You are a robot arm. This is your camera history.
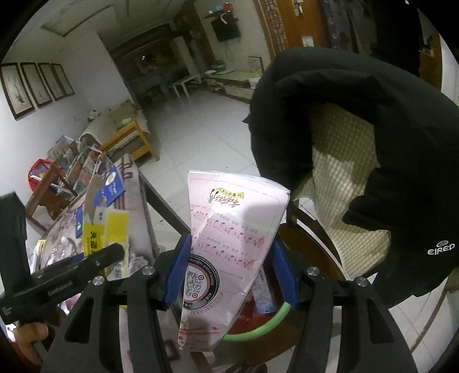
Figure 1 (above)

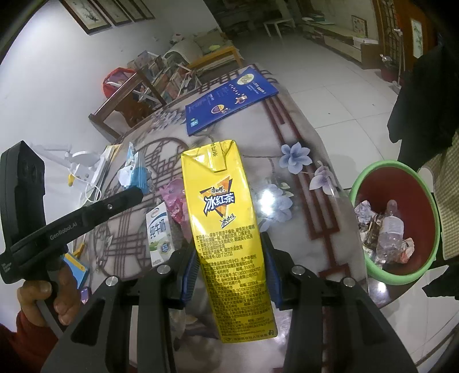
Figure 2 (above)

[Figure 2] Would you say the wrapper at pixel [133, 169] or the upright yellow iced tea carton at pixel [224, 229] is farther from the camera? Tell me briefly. The wrapper sits farther back.
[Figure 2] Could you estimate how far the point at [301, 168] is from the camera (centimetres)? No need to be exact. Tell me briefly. That's 26 centimetres.
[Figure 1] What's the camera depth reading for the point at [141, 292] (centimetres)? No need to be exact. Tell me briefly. About 6 centimetres.
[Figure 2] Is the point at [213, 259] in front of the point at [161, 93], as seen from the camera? Yes.
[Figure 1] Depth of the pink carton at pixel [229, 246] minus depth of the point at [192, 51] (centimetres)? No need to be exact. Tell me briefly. Looks like -329 centimetres.
